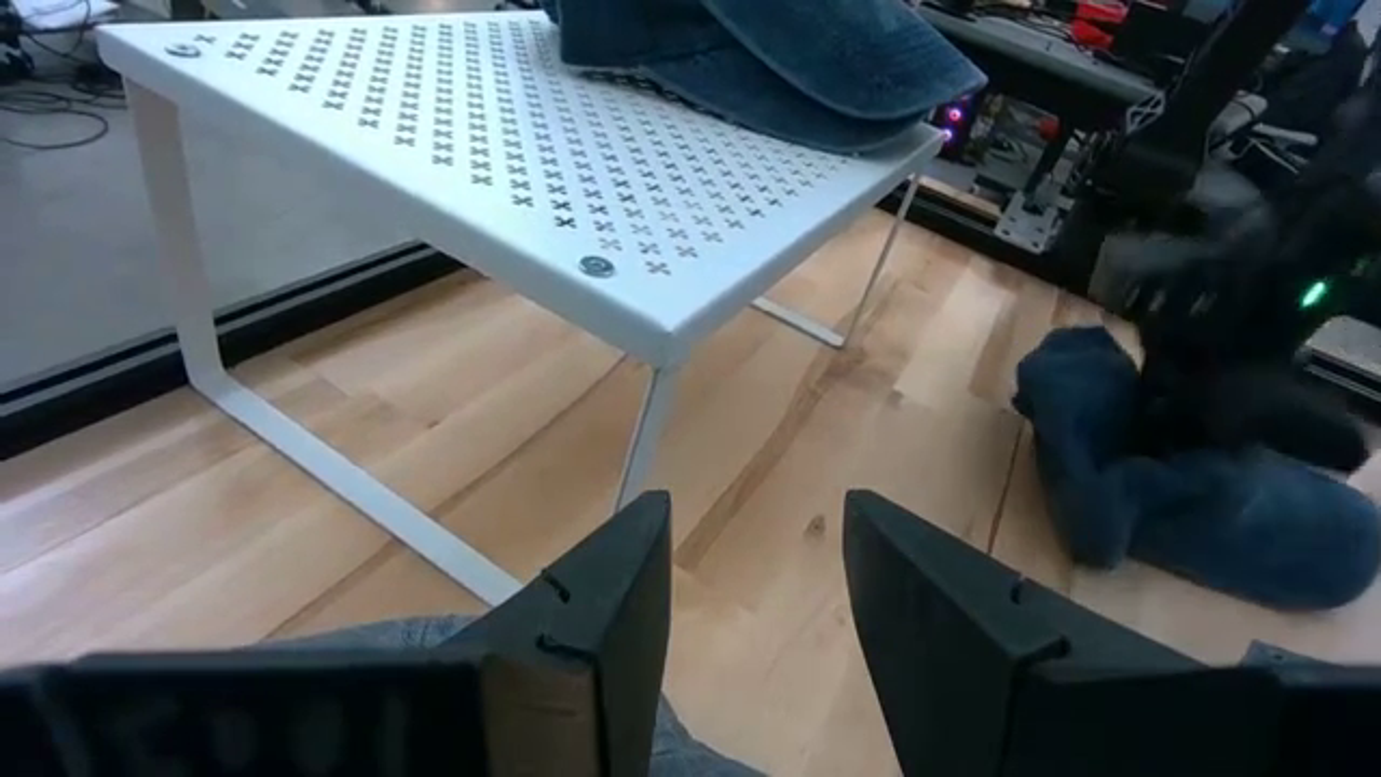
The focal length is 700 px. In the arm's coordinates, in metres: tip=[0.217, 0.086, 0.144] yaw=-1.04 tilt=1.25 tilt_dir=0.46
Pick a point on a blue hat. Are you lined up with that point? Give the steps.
Blue hat: pixel (823, 72)
Spot straight below the gripper: below the picture
Error right in the picture ≈ 0.042 m
Error up in the picture ≈ 0.250 m
Picture right, in the arm's axes = (cos(yaw), sin(yaw)) = (cos(-1.04), sin(-1.04)) = (0.506, -0.862)
Picture up, in the arm's axes = (-sin(yaw), cos(yaw)) = (0.862, 0.506)
Move = error right × picture right + error up × picture up = 0.042 × (0.506, -0.862) + 0.250 × (0.862, 0.506) = (0.237, 0.090) m
Target = tip + move = (0.217, 0.086) + (0.237, 0.090) = (0.454, 0.176) m
Length of the move = √(0.237² + 0.090²) = 0.254 m
Lined up (within 0.02 m)? 0.254 ≥ 0.02, so no
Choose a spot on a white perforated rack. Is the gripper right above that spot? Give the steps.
White perforated rack: pixel (639, 212)
Spot straight below the gripper: below the picture
Error right in the picture ≈ -0.025 m
Error up in the picture ≈ 0.129 m
Picture right, in the arm's axes = (cos(yaw), sin(yaw)) = (cos(-1.04), sin(-1.04)) = (0.506, -0.862)
Picture up, in the arm's axes = (-sin(yaw), cos(yaw)) = (0.862, 0.506)
Move = error right × picture right + error up × picture up = -0.025 × (0.506, -0.862) + 0.129 × (0.862, 0.506) = (0.099, 0.087) m
Target = tip + move = (0.217, 0.086) + (0.099, 0.087) = (0.316, 0.173) m
Length of the move = √(0.099² + 0.087²) = 0.132 m
Lined up (within 0.02 m)? 0.132 ≥ 0.02, so no
